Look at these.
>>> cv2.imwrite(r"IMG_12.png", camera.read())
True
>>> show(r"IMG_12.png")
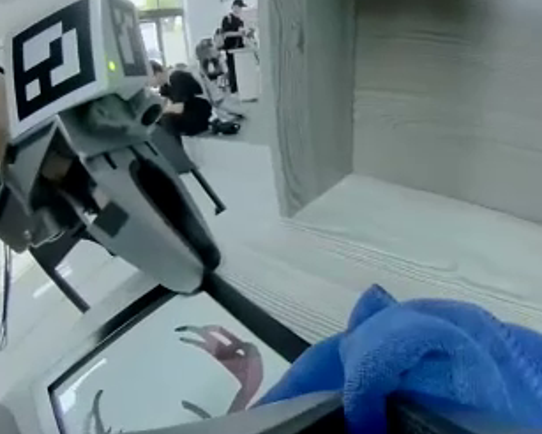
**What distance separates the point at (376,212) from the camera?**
0.256 m.

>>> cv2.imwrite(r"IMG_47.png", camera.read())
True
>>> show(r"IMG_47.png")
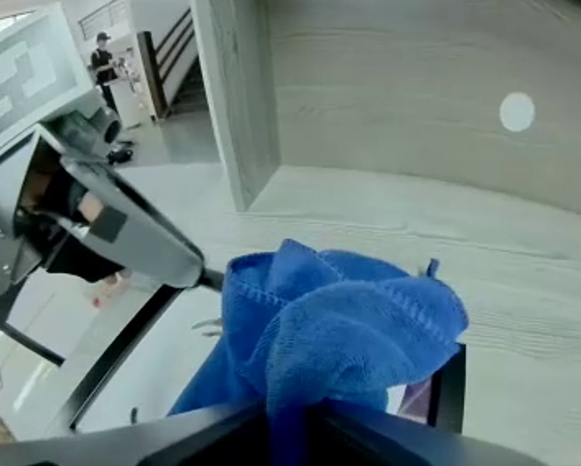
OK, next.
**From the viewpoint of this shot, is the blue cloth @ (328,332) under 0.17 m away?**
Yes.

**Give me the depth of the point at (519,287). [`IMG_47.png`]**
0.161 m.

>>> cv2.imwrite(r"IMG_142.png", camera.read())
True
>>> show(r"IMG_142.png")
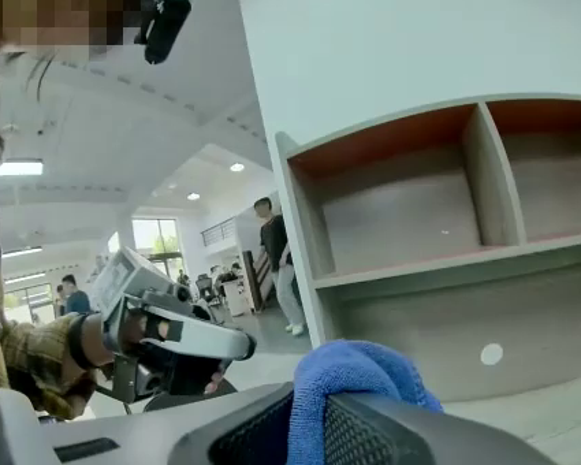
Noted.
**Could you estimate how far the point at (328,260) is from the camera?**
0.396 m.

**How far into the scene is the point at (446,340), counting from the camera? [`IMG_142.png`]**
0.307 m.

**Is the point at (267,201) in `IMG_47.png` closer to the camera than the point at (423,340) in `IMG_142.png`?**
Yes.

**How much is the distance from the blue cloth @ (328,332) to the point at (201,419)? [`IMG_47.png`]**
0.057 m.

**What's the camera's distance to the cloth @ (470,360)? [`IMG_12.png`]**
0.072 m.

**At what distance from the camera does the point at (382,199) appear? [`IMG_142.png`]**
0.387 m.

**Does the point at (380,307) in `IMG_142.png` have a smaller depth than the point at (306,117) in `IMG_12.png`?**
No.

